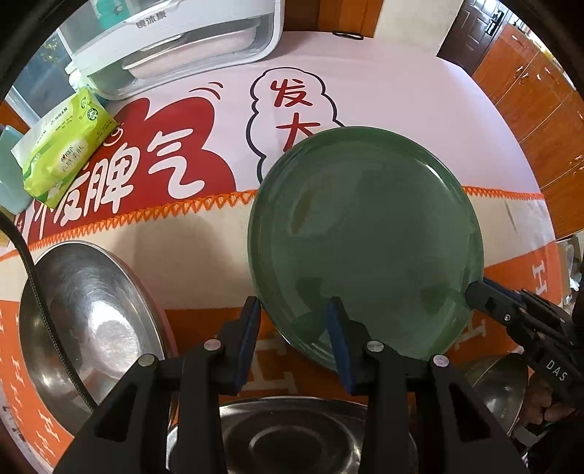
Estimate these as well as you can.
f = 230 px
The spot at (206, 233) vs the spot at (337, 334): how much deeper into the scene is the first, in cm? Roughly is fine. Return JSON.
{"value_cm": 6}
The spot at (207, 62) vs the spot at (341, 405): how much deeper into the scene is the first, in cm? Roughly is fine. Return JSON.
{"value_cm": 10}
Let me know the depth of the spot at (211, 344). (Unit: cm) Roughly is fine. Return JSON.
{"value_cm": 8}
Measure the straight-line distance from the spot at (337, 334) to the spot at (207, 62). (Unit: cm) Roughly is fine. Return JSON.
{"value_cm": 29}
